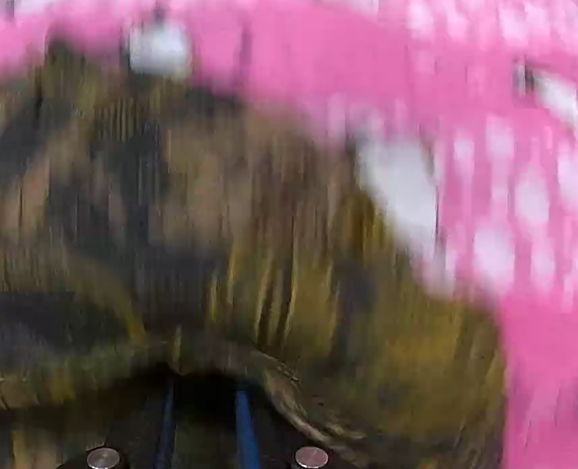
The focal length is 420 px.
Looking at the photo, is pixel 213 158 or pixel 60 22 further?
pixel 60 22

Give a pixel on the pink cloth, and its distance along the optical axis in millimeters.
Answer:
(531, 199), 160 millimeters

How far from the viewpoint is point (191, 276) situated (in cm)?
13.0

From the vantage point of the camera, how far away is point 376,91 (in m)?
0.177

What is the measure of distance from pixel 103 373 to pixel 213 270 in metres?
0.048

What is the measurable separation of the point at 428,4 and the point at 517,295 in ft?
0.581

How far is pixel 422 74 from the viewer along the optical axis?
18.2 cm

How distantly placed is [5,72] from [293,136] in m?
0.157

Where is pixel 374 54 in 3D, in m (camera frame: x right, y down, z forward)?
(0.044, -0.086, 0.185)

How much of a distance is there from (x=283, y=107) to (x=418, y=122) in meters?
0.059

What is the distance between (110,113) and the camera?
0.158 meters

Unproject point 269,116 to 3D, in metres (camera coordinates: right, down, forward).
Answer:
(-0.006, -0.047, 0.163)

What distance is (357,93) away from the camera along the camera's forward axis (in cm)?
17.6

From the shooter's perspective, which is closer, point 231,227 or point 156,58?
point 231,227

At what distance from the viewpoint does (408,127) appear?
0.563 feet

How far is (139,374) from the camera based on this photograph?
0.370 ft

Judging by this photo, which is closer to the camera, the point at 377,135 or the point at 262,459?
the point at 262,459

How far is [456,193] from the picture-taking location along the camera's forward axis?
163 millimetres
